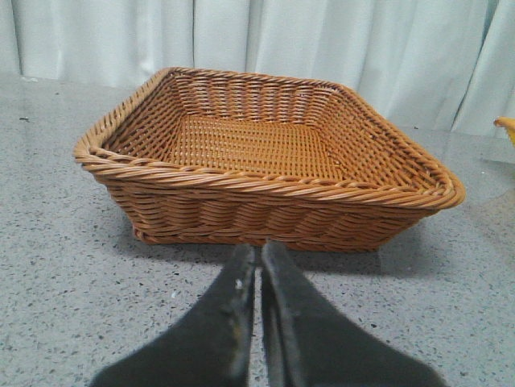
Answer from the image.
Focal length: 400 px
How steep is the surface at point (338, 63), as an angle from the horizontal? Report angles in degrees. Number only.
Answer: 86
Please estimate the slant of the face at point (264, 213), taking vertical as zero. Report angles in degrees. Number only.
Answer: 33
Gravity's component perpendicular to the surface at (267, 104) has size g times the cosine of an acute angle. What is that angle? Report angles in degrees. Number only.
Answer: 70
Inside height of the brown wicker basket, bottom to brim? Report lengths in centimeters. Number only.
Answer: 5.6
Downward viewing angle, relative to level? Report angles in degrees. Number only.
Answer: 26
